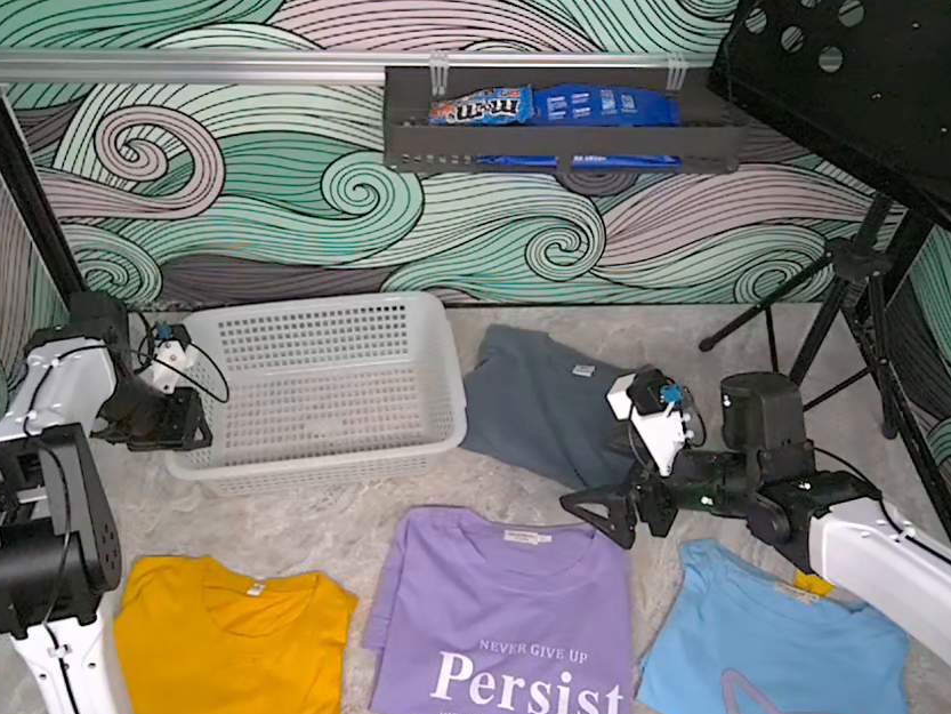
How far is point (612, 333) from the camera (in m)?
1.214
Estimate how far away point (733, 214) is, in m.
1.163
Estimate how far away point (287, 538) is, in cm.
99.0
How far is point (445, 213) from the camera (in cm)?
115.6
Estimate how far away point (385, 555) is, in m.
0.977
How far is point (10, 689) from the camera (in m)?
0.873
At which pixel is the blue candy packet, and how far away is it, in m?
(586, 105), 0.936 m
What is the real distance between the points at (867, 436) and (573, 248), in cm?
46.9
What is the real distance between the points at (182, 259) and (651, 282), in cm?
69.1
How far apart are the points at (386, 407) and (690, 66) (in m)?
0.558
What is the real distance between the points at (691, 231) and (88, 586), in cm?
92.2
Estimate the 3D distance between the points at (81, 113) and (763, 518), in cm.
91.4
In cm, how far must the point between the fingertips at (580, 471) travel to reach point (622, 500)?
10.6
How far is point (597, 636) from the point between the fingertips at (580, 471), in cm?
19.7
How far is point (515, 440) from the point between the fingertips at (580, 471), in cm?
21.0
